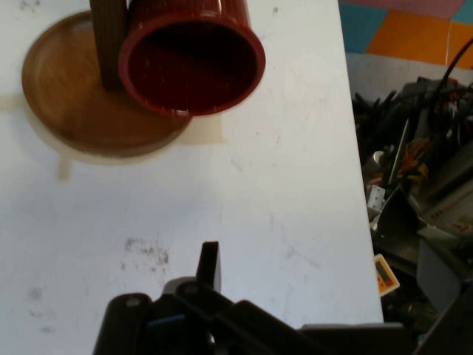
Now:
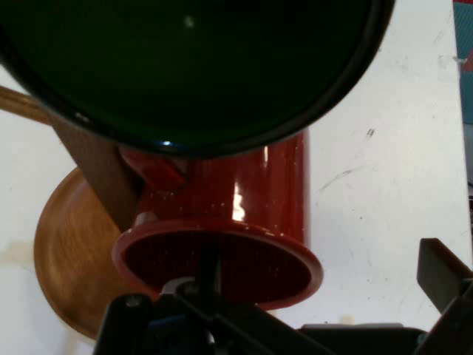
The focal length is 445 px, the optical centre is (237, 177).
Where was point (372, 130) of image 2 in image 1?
[276, 8]
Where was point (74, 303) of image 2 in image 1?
[66, 128]
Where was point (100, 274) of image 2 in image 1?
[83, 107]
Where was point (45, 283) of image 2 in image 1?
[39, 114]
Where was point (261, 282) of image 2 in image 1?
[215, 94]
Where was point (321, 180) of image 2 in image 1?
hidden
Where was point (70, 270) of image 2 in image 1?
[57, 105]
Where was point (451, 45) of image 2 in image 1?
out of view
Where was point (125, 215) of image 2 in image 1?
[112, 44]
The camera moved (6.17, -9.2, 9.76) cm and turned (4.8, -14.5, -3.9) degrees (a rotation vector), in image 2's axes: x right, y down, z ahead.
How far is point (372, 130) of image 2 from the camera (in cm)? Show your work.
Match in image 1: (276, 8)
Lens distortion: small
Corrected for the turn = (276, 8) rotated by (-4.8, 14.5, 3.9) degrees = (403, 48)
Shift in y = 48 - 130 = -82 px
Pixels from centre = 48 - 177 = -129 px
Depth = (focal length · move down - pixels from centre · move ahead) / shift = (445 · (-9.2) - (-129) · 9.76) / (-82) = (-4094 - (-1259.04)) / (-82) = -2834.96 / (-82) = 34.6 cm
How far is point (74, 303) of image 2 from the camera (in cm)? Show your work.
Match in image 1: (66, 128)
Lens distortion: small
Corrected for the turn = (66, 128) rotated by (-4.8, 14.5, 3.9) degrees = (189, 160)
Shift in y = 160 - 303 = -143 px
Pixels from centre = 160 - 177 = -17 px
Depth = (focal length · move down - pixels from centre · move ahead) / shift = (445 · (-9.2) - (-17) · 9.76) / (-143) = (-4094 - (-165.92)) / (-143) = -3928.08 / (-143) = 27.5 cm
